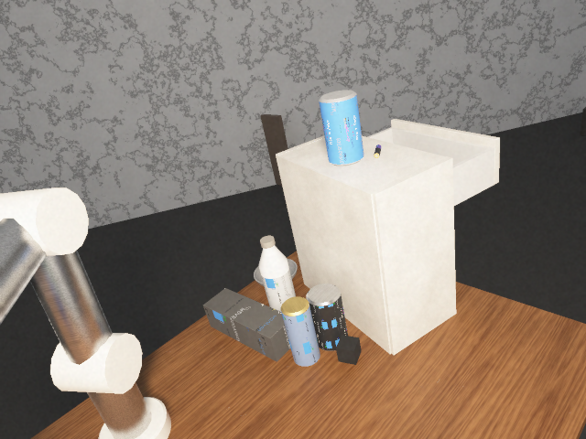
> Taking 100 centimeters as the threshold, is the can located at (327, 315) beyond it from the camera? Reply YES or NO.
NO
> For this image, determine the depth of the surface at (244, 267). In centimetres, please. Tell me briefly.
Its depth is about 268.7 centimeters.
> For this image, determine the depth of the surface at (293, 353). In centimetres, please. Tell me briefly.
I'd say 82.6 centimeters.
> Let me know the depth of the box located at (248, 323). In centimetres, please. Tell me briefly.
Estimated at 87.7 centimeters.
